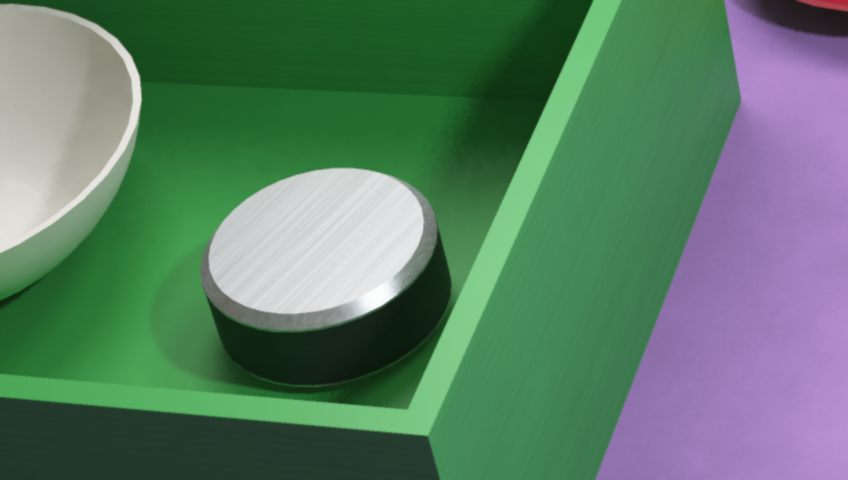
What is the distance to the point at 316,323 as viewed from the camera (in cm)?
104.6

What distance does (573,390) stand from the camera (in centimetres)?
98.6

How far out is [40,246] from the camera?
1.091 metres

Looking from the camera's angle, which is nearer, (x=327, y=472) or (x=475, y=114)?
(x=327, y=472)

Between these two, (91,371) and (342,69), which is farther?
(342,69)

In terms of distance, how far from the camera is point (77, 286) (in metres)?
1.139

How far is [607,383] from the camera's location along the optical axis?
101.8 centimetres

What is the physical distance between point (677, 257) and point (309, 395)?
13.9 cm

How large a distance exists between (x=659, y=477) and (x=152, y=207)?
256mm

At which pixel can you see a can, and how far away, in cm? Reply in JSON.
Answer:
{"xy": [326, 277], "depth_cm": 105.9}

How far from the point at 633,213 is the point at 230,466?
0.196 m

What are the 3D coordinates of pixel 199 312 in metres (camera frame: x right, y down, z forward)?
(-0.081, 0.026, 1.114)

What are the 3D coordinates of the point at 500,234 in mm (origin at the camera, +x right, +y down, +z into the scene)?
(23, -2, 929)

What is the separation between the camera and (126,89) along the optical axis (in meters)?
1.153

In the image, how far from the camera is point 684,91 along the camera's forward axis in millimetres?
1080

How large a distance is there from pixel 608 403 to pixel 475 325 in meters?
0.133

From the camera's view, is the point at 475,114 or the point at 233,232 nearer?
the point at 233,232

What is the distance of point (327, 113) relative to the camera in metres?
1.190
